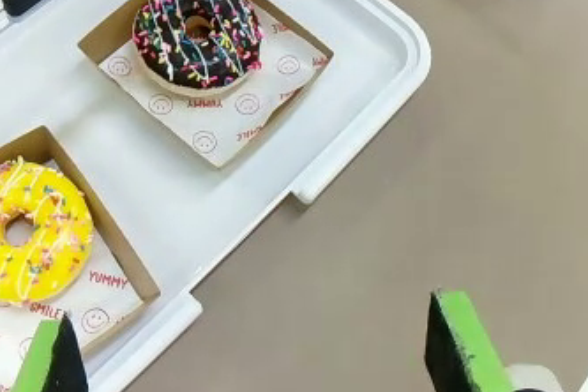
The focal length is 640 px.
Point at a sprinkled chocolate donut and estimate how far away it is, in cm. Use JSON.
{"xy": [198, 36], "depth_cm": 47.5}
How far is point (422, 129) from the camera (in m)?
0.487
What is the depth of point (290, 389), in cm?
39.2
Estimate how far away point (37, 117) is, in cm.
45.5
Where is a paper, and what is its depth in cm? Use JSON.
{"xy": [219, 124], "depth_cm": 46.5}
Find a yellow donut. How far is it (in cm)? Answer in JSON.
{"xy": [30, 272], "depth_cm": 37.1}
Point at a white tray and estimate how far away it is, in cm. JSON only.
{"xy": [15, 78], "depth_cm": 46.6}
